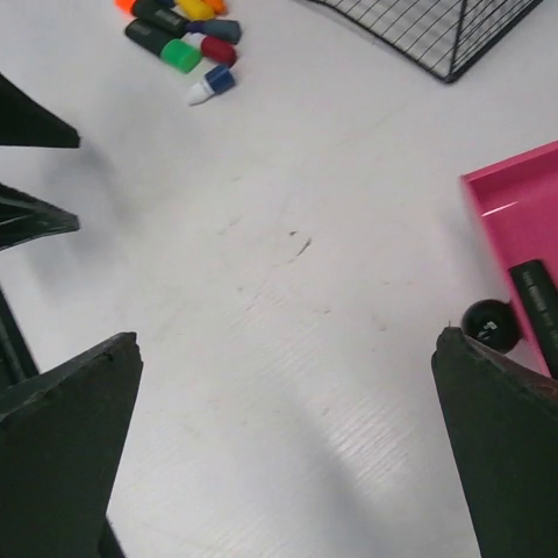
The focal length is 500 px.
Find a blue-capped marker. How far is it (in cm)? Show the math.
Position in the image: (216, 81)
Opposite edges: (187, 95), (230, 74)
Span in pixels = sqrt((230 - 187)^2 + (95 - 74)^2) = 48 px
True span: about 4.5 cm
Distance from the camera = focal length * true span / span in pixels = 500 * 4.5 / 48 = 46.9 cm
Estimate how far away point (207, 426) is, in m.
0.359
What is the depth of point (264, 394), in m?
0.358
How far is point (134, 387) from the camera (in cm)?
14.4
